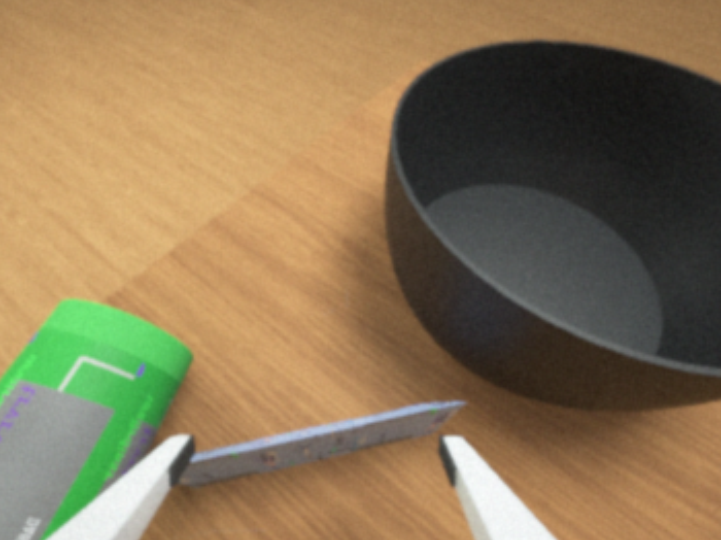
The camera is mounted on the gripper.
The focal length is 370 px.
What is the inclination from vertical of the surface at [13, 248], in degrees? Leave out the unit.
90
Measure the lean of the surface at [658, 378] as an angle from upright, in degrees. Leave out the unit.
0
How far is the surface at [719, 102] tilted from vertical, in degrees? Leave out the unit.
0
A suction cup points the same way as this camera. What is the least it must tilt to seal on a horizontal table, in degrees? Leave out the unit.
35
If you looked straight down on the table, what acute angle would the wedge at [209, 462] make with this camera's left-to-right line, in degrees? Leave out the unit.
13
